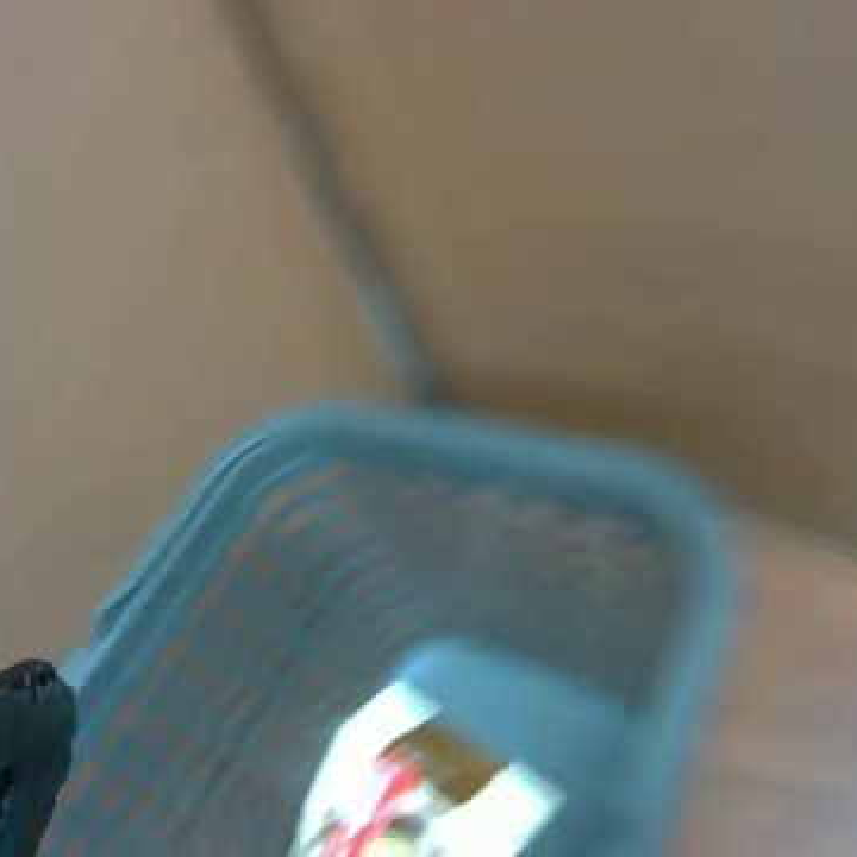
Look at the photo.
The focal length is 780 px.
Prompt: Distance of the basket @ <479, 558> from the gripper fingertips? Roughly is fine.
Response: 395 mm

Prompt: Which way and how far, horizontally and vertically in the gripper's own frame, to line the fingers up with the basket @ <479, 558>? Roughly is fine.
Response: 4 mm to the right, 215 mm down

